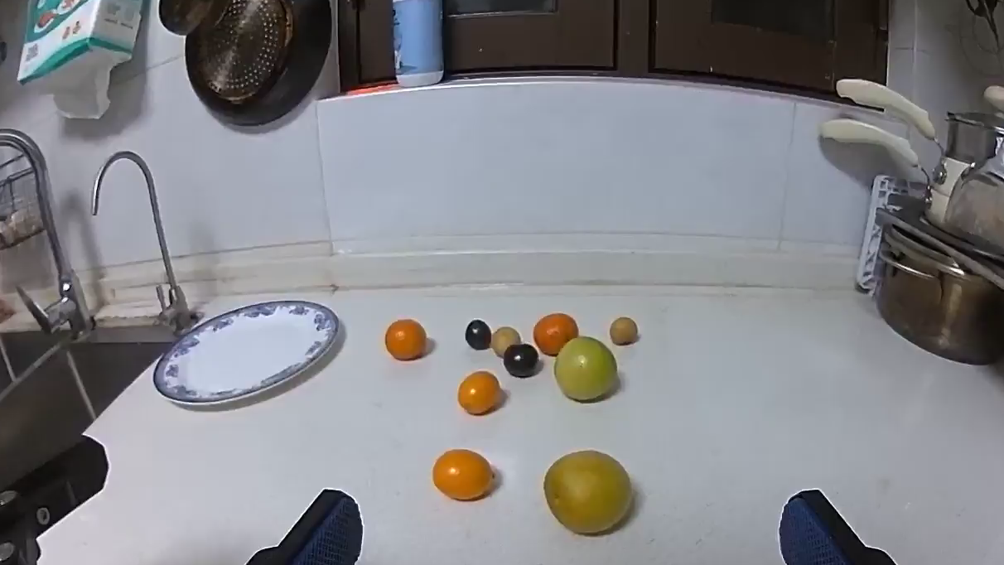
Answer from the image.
Verify: width of the green apple > 2.7 centimeters? Yes or no?
yes
Which is the more faraway one, the pump bottle or the green apple?
the pump bottle
The orange is how far from the camera? I need it in centimeters.
30.6 centimeters
Which has the larger depth value, the yellow pear or the pot rack?
the pot rack
Estimate, in the real 3D scene, the distance from the green apple located at (586, 369) to the pot rack located at (978, 269). I need it in centimeters.
41.5 centimeters
How far do you reckon the orange located at (462, 474) is from the yellow pear located at (586, 490)? I need it in centimeters.
8.3 centimeters
